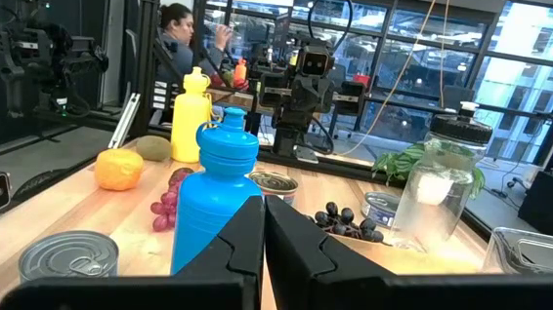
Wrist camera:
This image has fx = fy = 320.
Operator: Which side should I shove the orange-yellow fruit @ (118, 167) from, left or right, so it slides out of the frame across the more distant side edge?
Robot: Left.
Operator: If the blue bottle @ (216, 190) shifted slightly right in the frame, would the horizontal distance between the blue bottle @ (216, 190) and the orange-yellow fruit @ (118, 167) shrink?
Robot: No.
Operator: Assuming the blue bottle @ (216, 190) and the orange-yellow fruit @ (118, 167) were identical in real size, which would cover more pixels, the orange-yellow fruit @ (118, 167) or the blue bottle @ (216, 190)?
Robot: The blue bottle.
